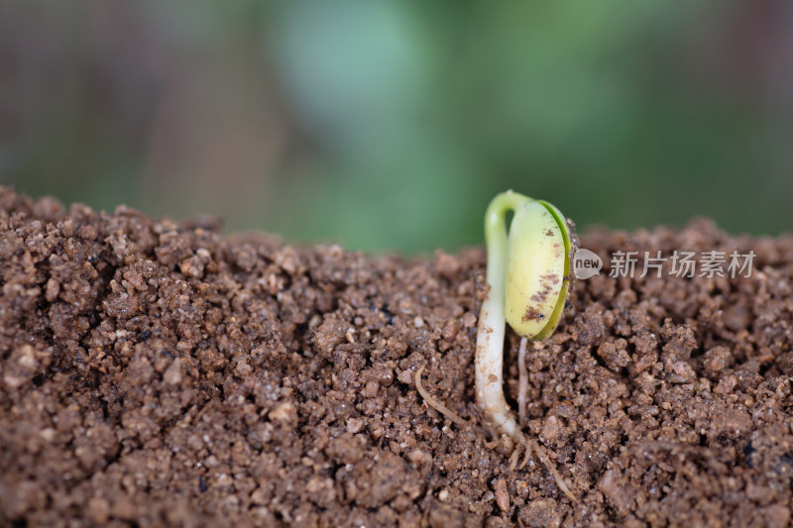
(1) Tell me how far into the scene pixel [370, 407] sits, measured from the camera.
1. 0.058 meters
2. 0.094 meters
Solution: 2
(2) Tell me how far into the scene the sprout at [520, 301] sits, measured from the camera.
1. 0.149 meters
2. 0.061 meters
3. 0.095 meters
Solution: 3
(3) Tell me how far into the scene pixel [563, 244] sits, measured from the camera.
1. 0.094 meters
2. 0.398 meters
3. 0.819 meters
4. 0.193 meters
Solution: 1
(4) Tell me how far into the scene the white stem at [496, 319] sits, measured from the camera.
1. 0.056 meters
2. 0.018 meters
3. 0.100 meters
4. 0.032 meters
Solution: 3
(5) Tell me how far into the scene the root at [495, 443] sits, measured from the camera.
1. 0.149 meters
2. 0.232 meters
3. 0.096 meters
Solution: 3
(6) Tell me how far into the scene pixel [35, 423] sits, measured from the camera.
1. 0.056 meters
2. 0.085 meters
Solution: 2
